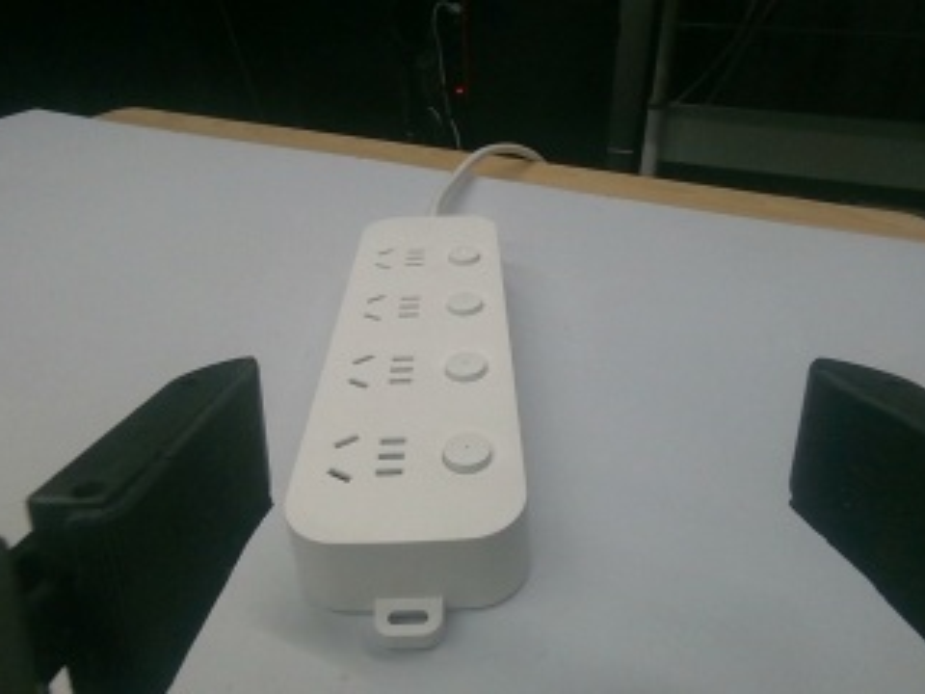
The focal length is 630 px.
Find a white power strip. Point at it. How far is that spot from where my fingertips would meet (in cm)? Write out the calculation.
Where the fingertips would meet: pixel (508, 383), depth ≈ 11.2 cm
White power strip: pixel (406, 504), depth ≈ 17.1 cm
Forward = object depth - fingertip depth = 17.1 - 11.2 = 5.9 cm
Right of the fingertips ≈ -2.3 cm
Down from the fingertips ≈ 3.7 cm
Total distance = √(forward² + right² + down²) = √(5.9² + (-2.3)² + 3.7²) = 7.3 cm
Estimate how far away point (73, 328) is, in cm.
30.3
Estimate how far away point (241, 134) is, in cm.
62.5
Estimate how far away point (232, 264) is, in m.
0.354
